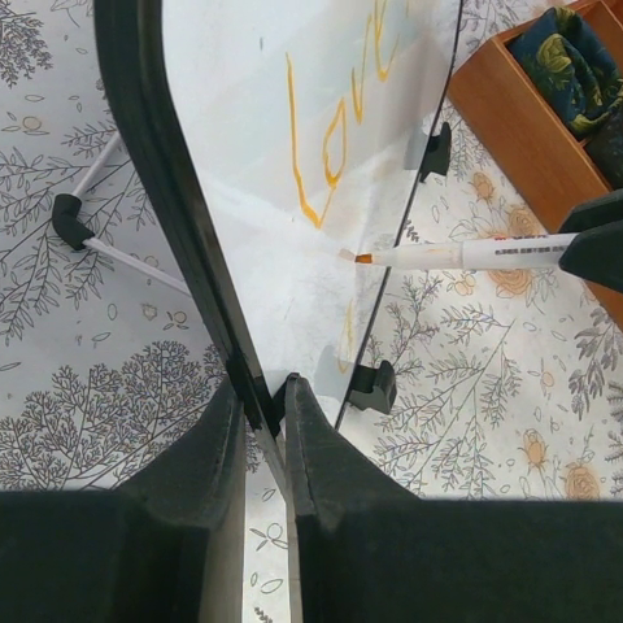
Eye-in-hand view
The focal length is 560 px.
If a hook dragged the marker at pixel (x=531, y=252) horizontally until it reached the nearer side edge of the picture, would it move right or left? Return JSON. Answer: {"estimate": "right"}
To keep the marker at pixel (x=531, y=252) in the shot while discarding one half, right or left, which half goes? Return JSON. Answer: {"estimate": "left"}
